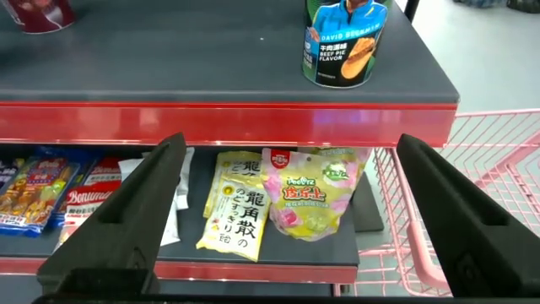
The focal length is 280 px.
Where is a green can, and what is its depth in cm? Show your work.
Location: (345, 42)
Opposite edges: (303, 40), (377, 45)
Apparent span = √((377 − 303)² + (45 − 40)²) = 74 px
True span ≈ 6.0 cm
Distance = focal length × true span ÷ apparent span = 280 × 6.0 ÷ 74 = 22.7 cm
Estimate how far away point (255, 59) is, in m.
0.29
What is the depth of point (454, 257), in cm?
8.4
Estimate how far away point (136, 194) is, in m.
0.09
